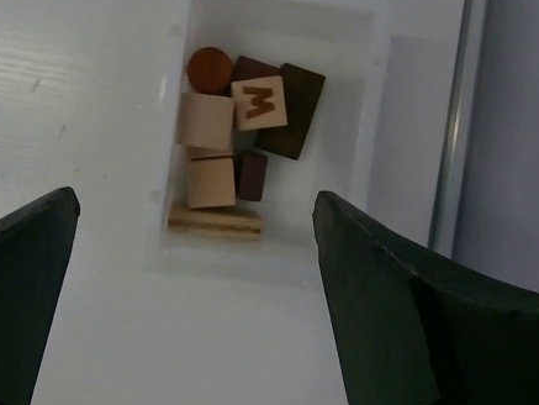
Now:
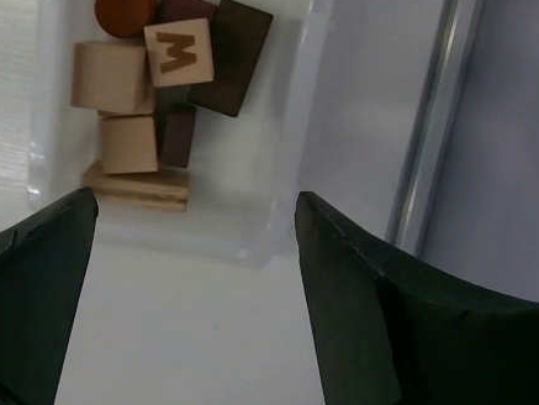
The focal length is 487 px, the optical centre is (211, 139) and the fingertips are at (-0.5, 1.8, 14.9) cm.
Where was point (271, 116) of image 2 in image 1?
[325, 160]
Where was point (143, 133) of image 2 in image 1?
[225, 172]
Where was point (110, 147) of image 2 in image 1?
[195, 185]
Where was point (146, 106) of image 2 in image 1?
[230, 148]
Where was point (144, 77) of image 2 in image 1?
[233, 122]
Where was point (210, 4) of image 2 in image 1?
[275, 67]
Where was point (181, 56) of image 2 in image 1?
[262, 105]
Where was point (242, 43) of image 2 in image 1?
[302, 98]
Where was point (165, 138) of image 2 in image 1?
[242, 177]
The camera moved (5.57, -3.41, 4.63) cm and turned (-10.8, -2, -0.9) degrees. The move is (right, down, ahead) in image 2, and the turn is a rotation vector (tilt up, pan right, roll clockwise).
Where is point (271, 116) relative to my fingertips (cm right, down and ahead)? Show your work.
In image 1: (325, 160)
Lens distortion: small
With the camera's turn undone = (325, 160) rotated by (10.8, 2, 0.9) degrees = (345, 69)
Disparity in x = 345 - 271 = 74 px
Pixels from centre = 345 - 211 = 134 px
Depth = (focal length * move right - pixels from centre * move ahead) / disparity = (487 * 5.57 - 134 * 4.63) / 74 = (2712.59 - 620.42) / 74 = 2092.17 / 74 = 28.3 cm
Right of the camera = (x - centre x) * depth / focal length = (271 - 211) * 28.3 / 487 = 3.5 cm
Down from the camera = (y - centre y) * depth / focal length = (116 - 139) * 28.3 / 487 = -1.3 cm
From the fingertips = (right, down, depth) - fingertips = (3.5, -1.3, 28.3) - (-0.5, 1.8, 14.9) = (4.0, -3.1, 13.4) cm
If I closed now, would that point be between the fingertips? no
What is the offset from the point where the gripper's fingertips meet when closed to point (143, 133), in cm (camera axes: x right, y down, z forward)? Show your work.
In image 1: (225, 172)
Lens distortion: small
With the camera's turn undone = (225, 172) rotated by (10.8, 2, 0.9) degrees = (242, 80)
Disparity in x = 242 - 143 = 99 px
Pixels from centre = 242 - 211 = 31 px
Depth = (focal length * move right - pixels from centre * move ahead) / disparity = (487 * 5.57 - 31 * 4.63) / 99 = (2712.59 - 143.53) / 99 = 2569.06 / 99 = 26.0 cm
Right of the camera = (x - centre x) * depth / focal length = (143 - 211) * 26.0 / 487 = -3.6 cm
Down from the camera = (y - centre y) * depth / focal length = (133 - 139) * 26.0 / 487 = -0.3 cm
From the fingertips = (right, down, depth) - fingertips = (-3.6, -0.3, 26.0) - (-0.5, 1.8, 14.9) = (-3.1, -2.1, 11.1) cm
If I closed now, would that point be between the fingertips? no
